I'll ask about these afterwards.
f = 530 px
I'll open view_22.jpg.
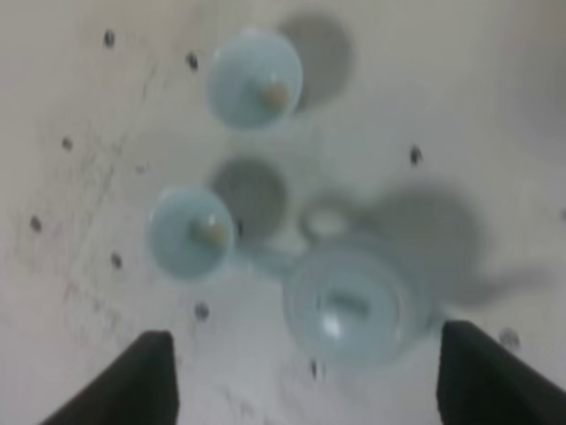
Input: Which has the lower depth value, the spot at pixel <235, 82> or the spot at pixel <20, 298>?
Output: The closer one is the spot at pixel <235, 82>.
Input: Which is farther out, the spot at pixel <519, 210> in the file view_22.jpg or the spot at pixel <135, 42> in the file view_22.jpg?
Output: It's the spot at pixel <135, 42> in the file view_22.jpg.
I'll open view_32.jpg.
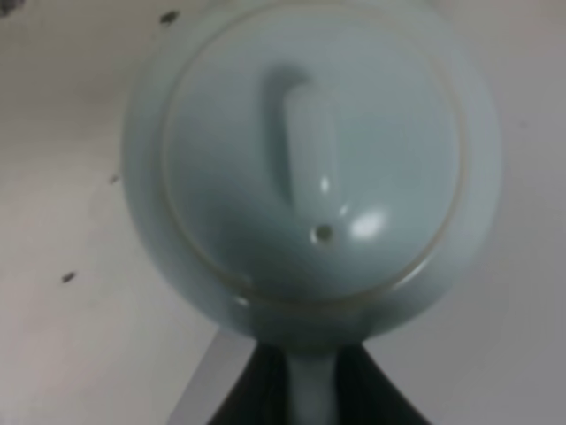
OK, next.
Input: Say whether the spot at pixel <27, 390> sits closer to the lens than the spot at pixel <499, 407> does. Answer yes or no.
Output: yes
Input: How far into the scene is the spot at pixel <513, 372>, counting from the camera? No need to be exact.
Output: Estimated at 449 millimetres.
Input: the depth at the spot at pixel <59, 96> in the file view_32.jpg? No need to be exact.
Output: Depth: 221 millimetres.
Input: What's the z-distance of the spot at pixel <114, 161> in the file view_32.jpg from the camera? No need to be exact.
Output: Depth: 270 millimetres.
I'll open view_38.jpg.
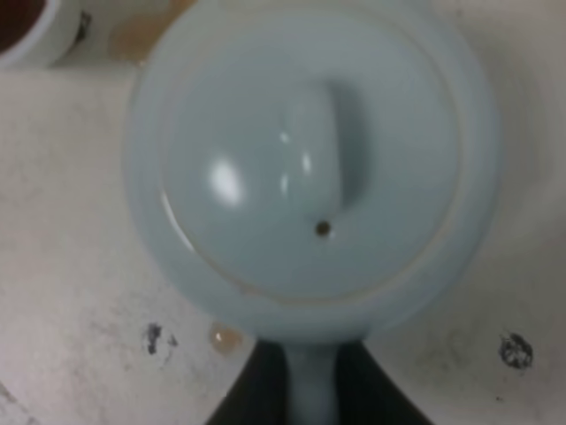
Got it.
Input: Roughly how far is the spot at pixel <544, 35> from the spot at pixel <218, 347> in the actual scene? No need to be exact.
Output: Roughly 135 millimetres in a straight line.
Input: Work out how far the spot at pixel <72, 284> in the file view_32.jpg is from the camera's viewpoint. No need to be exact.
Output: The depth is 315 millimetres.
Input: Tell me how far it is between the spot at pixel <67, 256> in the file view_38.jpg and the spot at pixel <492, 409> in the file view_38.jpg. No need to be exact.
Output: About 136 millimetres, straight-line.
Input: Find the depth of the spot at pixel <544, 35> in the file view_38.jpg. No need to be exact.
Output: I'd estimate 161 millimetres.
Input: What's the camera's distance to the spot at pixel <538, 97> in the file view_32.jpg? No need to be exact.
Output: Maybe 401 millimetres.
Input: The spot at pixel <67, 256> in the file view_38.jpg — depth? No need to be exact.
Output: Approximately 167 millimetres.
